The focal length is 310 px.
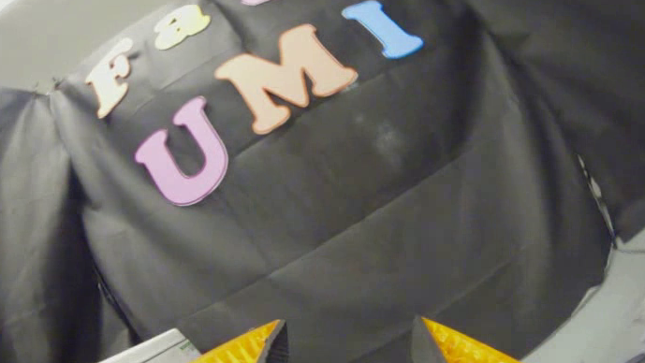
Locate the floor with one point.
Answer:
(618, 313)

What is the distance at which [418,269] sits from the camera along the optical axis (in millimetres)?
710

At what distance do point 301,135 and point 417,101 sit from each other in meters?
0.342

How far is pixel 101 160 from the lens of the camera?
84.8 centimetres

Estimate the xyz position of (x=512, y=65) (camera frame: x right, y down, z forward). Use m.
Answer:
(0.642, -0.482, 0.848)

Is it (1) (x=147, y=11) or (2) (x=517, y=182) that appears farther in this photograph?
(1) (x=147, y=11)

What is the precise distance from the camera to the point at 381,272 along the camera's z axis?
71.5 centimetres

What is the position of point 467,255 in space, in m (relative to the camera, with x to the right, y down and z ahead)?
(0.374, 0.218, 0.708)

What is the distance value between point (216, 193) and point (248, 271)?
10.00 inches

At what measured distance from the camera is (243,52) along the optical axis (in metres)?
0.857

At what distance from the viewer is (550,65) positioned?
2.467 ft

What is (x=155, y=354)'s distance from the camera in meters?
0.444

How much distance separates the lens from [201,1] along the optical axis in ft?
3.039

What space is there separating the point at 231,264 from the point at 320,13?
0.918 m

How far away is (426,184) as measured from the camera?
775 millimetres

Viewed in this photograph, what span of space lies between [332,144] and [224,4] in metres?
0.766

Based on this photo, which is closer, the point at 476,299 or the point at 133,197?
the point at 476,299

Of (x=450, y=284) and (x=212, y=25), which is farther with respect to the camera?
(x=212, y=25)
